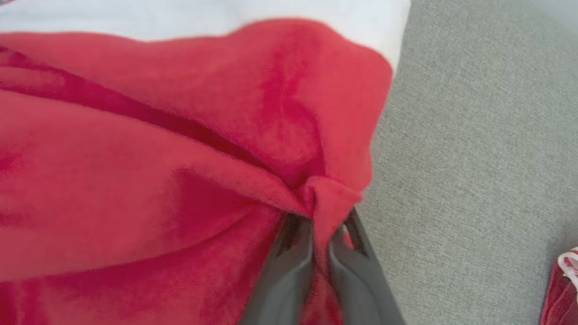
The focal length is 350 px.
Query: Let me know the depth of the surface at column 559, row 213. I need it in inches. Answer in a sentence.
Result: The range from the camera to the surface at column 559, row 213 is 8.5 inches.
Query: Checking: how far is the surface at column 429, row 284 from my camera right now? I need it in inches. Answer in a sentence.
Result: From the lens, the surface at column 429, row 284 is about 7.2 inches away.
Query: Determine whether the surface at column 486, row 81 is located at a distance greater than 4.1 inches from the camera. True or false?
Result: True.
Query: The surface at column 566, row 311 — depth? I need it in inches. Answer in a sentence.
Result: The distance from the camera to the surface at column 566, row 311 comes out to 7.4 inches.
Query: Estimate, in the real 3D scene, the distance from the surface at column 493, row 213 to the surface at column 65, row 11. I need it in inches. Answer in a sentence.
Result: The vector from the surface at column 493, row 213 to the surface at column 65, row 11 has a length of 9.4 inches.
